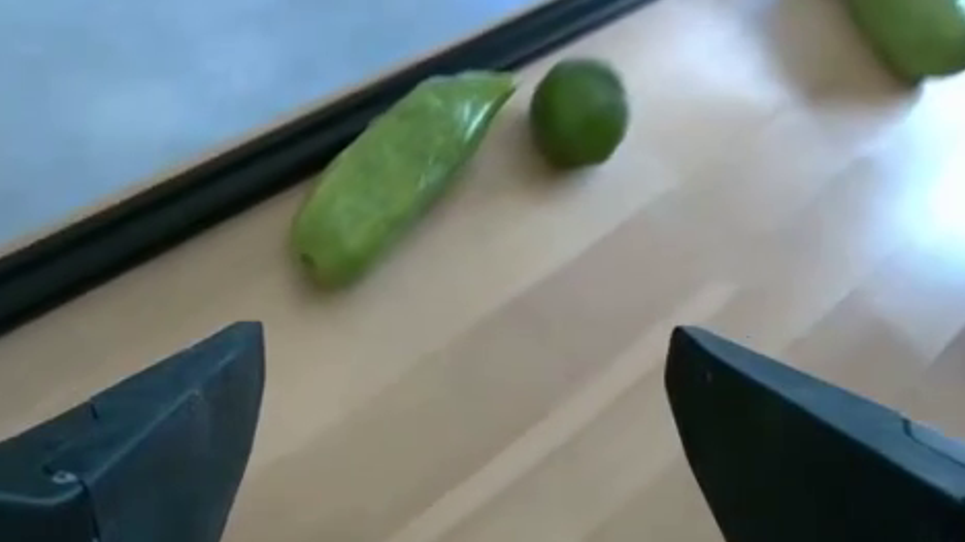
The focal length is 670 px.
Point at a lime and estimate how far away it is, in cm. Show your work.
Pixel: (578, 104)
Edges: (579, 60), (579, 165)
Size in the image = 165 − 60 = 105 px
Physical size ≈ 5.1 cm
Depth = focal length × physical size ÷ size in the image = 670 × 5.1 ÷ 105 = 32.5 cm
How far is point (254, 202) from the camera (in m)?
0.302
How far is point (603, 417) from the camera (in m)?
0.284
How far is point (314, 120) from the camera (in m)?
0.311
